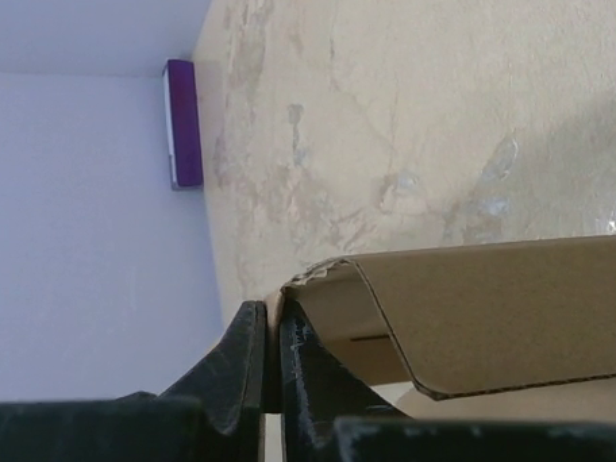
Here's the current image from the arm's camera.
[request] Compare the depth of point (465, 116) and the paper box at (539, 308). Which is farther? Format: JSON
[reply] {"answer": "point (465, 116)"}
[request] Range to point (16, 322) (mm)? Format: JSON
[reply] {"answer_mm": 688}
[request] Pick the nearer of point (389, 126) and point (603, 49). Format: JSON
[reply] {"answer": "point (603, 49)"}
[request] What's the depth of point (454, 70) in this frame (mm)? Format: JSON
[reply] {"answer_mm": 284}
[request] Which has the larger distance to the camera, point (73, 158) or point (308, 8)? Format: JSON
[reply] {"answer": "point (73, 158)"}
